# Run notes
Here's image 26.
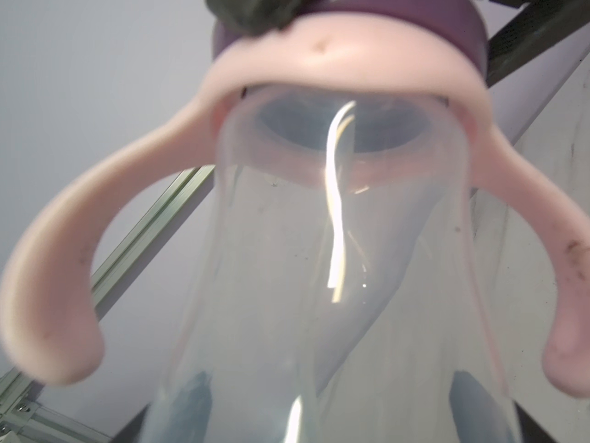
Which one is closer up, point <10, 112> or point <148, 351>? Point <10, 112>
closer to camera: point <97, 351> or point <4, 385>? Point <97, 351>
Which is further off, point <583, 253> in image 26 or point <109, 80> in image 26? Point <109, 80> in image 26
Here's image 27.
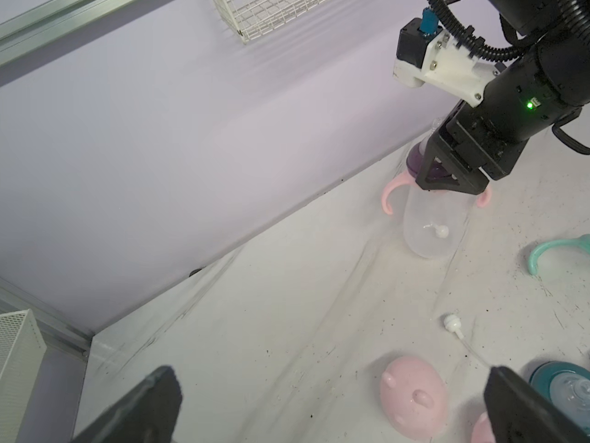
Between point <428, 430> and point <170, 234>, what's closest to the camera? Point <428, 430>
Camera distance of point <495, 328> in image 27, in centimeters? 32.8 centimeters
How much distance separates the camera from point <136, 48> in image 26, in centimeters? 43.5 centimeters
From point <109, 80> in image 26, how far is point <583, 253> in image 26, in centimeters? 51.9 centimeters
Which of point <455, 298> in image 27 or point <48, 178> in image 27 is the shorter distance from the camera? Point <455, 298> in image 27
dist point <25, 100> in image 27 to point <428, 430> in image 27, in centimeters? 58.6 centimeters
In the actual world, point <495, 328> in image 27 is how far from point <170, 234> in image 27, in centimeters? 53.1 centimeters
